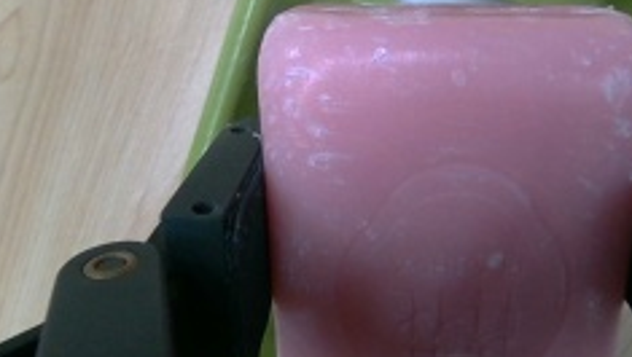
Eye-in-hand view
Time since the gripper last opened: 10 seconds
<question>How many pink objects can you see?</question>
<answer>One</answer>
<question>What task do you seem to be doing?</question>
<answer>I seem to be gripping a pink block, either picking it up from or placing it into a green container.</answer>
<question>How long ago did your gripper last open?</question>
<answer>10 seconds ago</answer>
<question>Tell me the distance from the viewpoint to the spot at (515, 60). Use centimetres. A rough figure will do.</question>
<answer>7</answer>
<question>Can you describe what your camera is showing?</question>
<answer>A rounded pink block that looks like a bar of soap is close to the camera between black gripper fingers, with a green container behind it on a light wood-grain surface.</answer>
